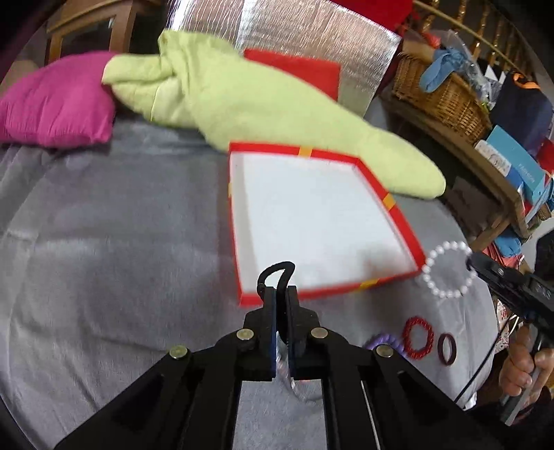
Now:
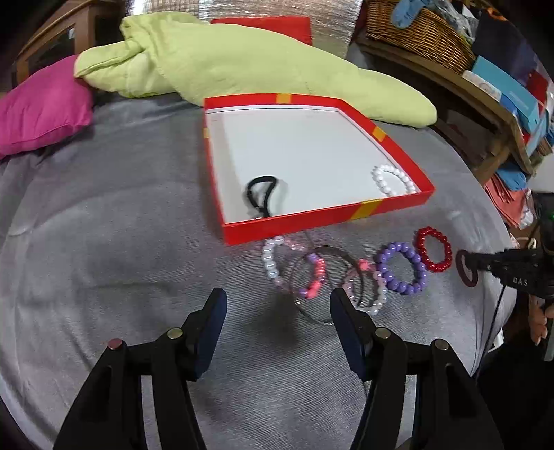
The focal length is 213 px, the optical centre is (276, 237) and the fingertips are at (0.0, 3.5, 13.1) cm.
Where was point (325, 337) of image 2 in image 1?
[312, 412]
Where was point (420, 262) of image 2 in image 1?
[402, 352]
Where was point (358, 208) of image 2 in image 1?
[358, 286]
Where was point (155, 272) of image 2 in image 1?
[166, 338]
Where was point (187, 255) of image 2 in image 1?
[199, 327]
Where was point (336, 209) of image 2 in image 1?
[339, 288]
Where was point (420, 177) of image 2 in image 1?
[418, 254]
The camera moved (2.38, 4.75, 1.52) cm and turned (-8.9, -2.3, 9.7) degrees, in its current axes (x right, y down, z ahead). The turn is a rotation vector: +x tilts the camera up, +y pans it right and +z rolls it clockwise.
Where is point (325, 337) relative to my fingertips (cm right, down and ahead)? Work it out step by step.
Match in image 1: (312, 412)
Lens distortion: too large to triangulate
Depth by eye ≈ 14.1 cm
Right of the camera ≈ 3.6 cm
Down from the camera ≈ 7.3 cm
From the fingertips = (right, down, depth) − fingertips = (3.6, 7.3, 14.1) − (0.0, 3.5, 13.1) = (3.6, 3.8, 1.0) cm
Between the fingers? no
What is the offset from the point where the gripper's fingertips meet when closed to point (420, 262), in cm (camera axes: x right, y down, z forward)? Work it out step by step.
Match in image 1: (402, 352)
Lens distortion: too large to triangulate
Depth by eye ≈ 18.0 cm
Right of the camera ≈ 14.6 cm
Down from the camera ≈ 2.6 cm
From the fingertips = (right, down, depth) − fingertips = (14.6, 2.6, 18.0) − (0.0, 3.5, 13.1) = (14.6, -0.9, 4.9) cm
Between the fingers? no
